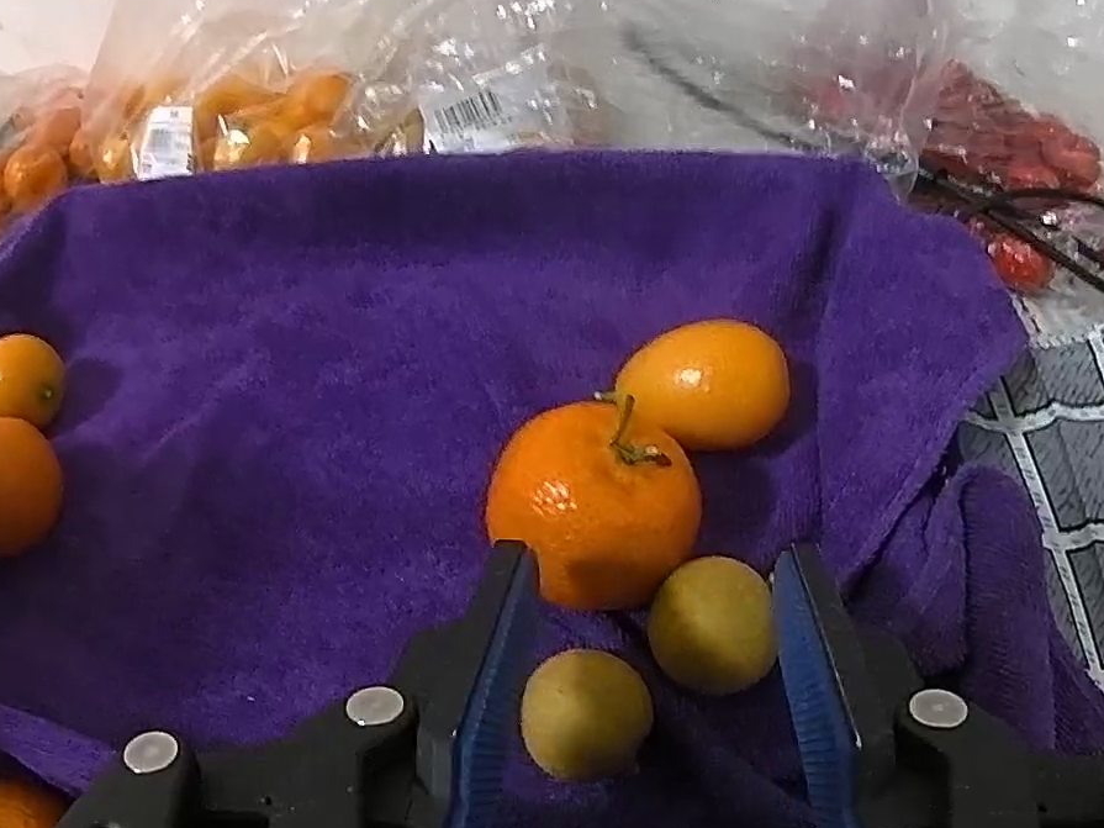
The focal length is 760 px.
Input: the oval kumquat @ (704, 384) broader than 3 centimeters
Answer yes or no.
Output: Yes.
Input: Range to the stemmed mandarin @ (593, 507) (centimeters)? Number only.
Output: 14.1
Input: From the stemmed mandarin @ (593, 507), how far is the oval kumquat @ (704, 384) (centimeters)? Number only.
Output: 4.5
